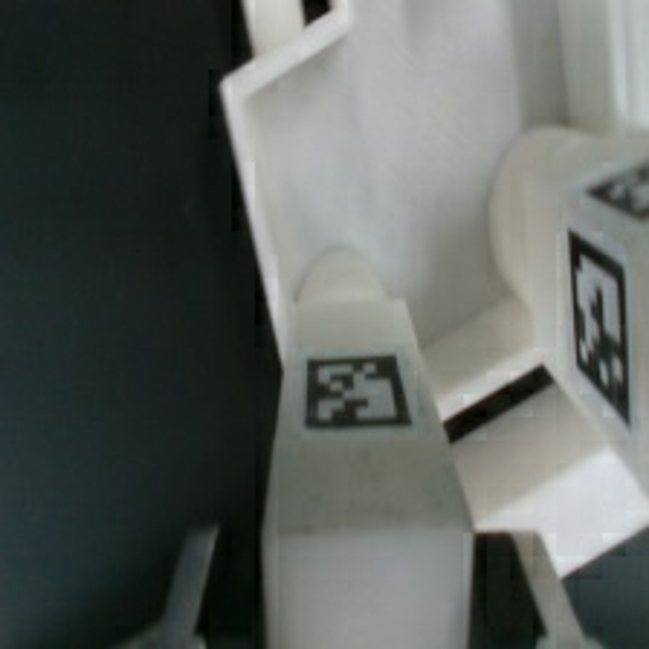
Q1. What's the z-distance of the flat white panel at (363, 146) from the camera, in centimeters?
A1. Roughly 14.5 cm from the viewpoint.

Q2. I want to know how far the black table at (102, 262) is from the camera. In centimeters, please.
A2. 15.1 cm or so.

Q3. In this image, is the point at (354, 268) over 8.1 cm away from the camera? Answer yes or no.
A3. Yes.

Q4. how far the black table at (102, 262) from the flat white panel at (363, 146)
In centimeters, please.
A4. approx 8.8 cm

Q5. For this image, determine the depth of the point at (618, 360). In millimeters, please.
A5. Roughly 91 mm from the viewpoint.

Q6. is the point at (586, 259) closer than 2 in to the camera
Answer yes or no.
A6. No.

